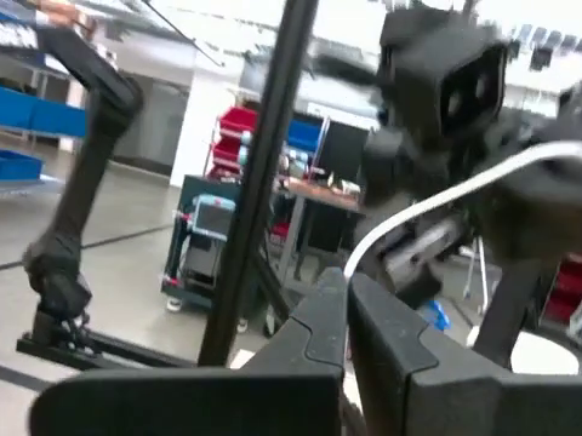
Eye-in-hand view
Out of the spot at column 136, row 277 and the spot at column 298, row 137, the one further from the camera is the spot at column 298, row 137.
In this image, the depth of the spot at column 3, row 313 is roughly 6.7 feet.
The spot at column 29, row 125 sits 10.7 feet from the camera.
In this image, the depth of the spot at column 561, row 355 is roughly 5.0 feet.
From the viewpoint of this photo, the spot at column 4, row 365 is 5.4 feet away.
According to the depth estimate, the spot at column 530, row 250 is 0.6 feet from the camera.
